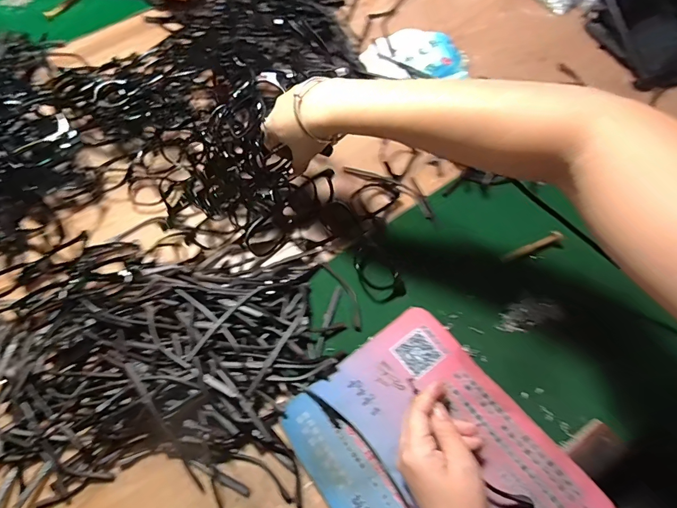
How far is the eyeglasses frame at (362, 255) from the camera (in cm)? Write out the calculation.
Edges: (338, 200), (397, 297)
True span ~ 13.3 cm
Span in the image = sqrt((397 - 338)**2 + (297 - 200)**2) = 114 px
Focal length ~ 380 px
Depth = focal length * true span / span in the image = 380 * 13.3 / 114 = 44.3 cm
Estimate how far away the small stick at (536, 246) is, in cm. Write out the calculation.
Edges: (501, 258), (564, 237)
True span ~ 7.7 cm
Span in the image = sqrt((564 - 501)**2 + (258 - 237)**2) = 66 px
Depth = focal length * true span / span in the image = 380 * 7.7 / 66 = 44.3 cm
